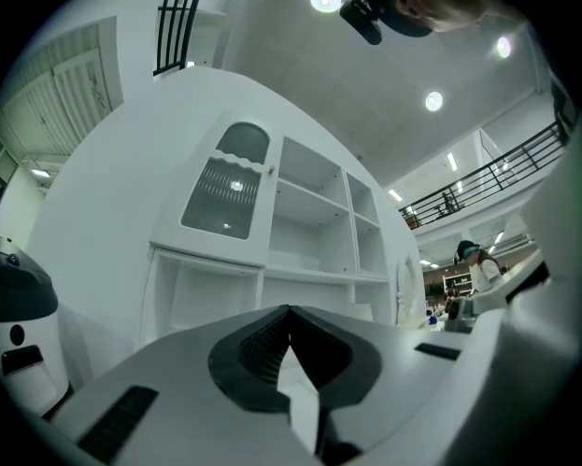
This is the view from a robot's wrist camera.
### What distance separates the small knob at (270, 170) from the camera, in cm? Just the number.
46.5

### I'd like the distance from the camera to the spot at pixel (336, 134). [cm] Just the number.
420.4

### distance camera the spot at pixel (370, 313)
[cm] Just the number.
59.9

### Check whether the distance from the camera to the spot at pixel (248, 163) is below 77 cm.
Yes.

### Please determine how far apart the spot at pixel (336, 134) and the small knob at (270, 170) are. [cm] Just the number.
517.3

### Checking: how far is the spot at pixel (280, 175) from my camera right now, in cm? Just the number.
84.7

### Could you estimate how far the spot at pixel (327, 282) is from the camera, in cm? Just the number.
66.3

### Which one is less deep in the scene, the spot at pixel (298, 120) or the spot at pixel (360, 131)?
spot at pixel (298, 120)

